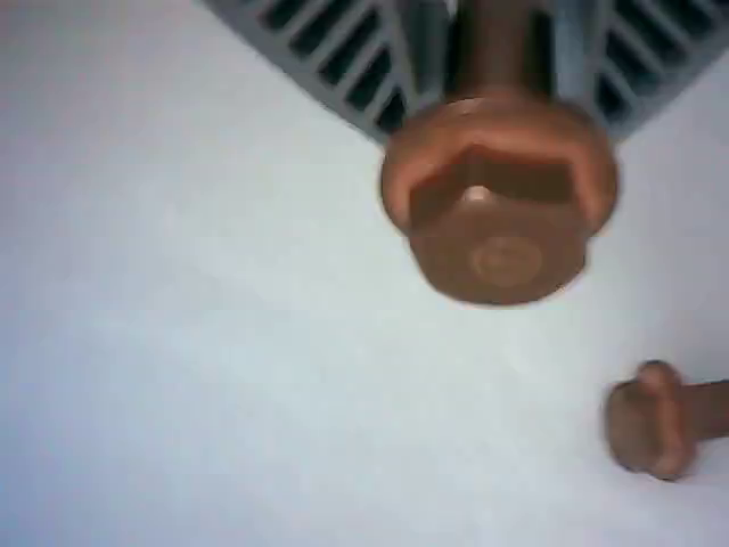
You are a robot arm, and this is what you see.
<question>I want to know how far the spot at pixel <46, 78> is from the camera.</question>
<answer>about 19.3 cm</answer>
